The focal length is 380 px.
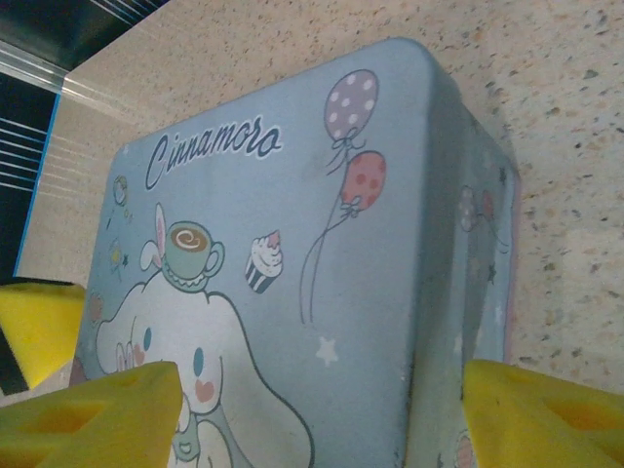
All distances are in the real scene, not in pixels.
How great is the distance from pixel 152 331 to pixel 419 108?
107 millimetres

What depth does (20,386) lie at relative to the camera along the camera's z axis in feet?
0.67

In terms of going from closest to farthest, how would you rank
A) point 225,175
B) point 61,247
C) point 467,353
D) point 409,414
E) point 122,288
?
point 409,414
point 467,353
point 225,175
point 122,288
point 61,247

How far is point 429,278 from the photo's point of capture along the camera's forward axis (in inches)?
2.85

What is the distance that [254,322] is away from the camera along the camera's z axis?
92mm

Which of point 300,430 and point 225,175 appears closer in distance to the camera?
point 300,430

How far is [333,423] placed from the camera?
7.4 cm

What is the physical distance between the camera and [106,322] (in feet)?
0.50

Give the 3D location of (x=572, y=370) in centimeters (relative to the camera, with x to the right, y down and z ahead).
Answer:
(7.7, 3.9, 11.2)

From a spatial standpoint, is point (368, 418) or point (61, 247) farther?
point (61, 247)

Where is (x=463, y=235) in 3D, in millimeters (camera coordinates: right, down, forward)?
(34, -1, 86)

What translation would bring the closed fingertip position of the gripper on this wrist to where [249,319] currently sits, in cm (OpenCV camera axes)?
(-1.7, -1.5, 0.1)

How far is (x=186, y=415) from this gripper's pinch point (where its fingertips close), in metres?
0.04

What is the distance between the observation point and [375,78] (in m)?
0.08

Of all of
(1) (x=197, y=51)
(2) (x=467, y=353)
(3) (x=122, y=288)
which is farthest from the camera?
(1) (x=197, y=51)

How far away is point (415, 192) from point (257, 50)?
0.23 m

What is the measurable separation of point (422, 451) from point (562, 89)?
12.4 cm

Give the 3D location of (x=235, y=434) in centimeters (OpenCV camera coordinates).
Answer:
(-1.9, 4.7, 9.0)

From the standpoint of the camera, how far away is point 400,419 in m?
0.07

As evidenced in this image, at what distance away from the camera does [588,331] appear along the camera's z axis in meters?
0.11

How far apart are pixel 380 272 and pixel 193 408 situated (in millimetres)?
67

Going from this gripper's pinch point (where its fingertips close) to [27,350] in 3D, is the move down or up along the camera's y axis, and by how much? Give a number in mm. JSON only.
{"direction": "down", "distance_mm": 25}

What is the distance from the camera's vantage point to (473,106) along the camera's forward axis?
0.15 meters

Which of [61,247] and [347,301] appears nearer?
[347,301]

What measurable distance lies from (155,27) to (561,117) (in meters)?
0.41

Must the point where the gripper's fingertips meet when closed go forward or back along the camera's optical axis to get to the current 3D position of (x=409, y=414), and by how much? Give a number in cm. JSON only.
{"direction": "back", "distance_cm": 2.6}

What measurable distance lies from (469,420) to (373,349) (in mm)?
38
